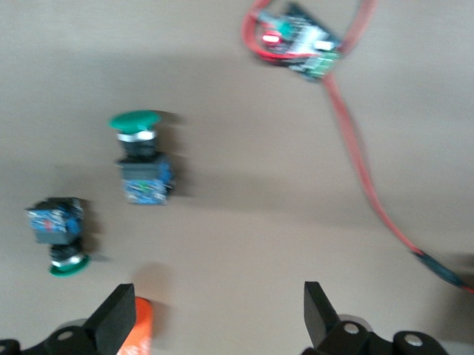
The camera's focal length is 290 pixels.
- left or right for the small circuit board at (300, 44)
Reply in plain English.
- Easy: right.
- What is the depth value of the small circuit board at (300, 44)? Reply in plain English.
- It's 20.3cm away.
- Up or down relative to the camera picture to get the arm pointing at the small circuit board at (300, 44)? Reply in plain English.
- Looks like up.
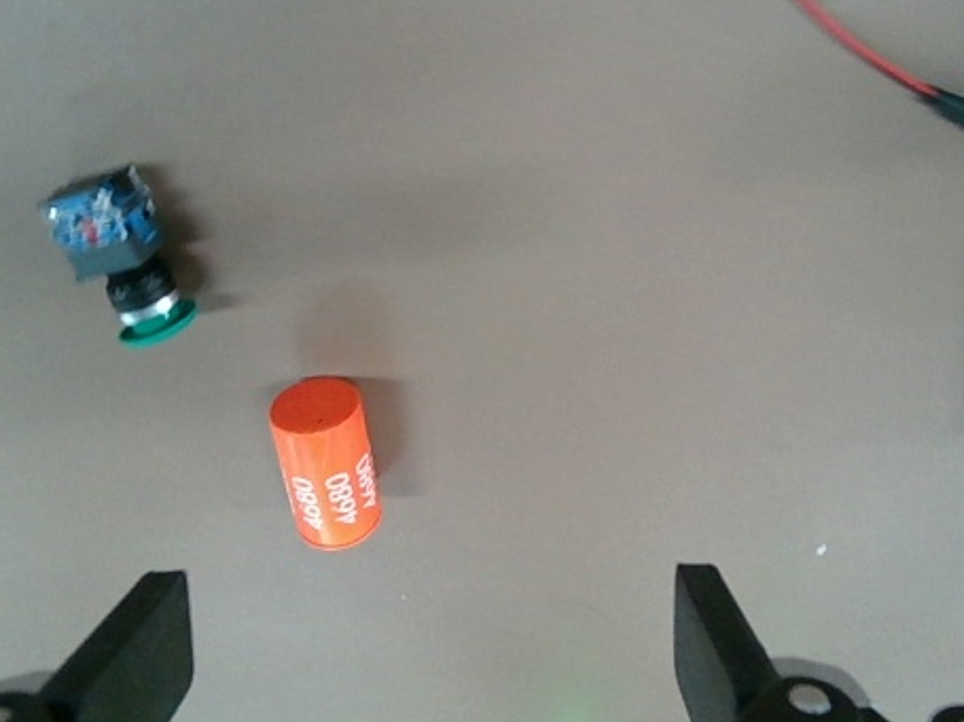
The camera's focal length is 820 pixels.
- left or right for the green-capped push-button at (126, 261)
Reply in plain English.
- Easy: left.
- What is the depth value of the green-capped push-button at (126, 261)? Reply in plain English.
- It's 36.3cm away.
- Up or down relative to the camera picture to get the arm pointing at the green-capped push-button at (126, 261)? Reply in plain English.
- Looks like up.
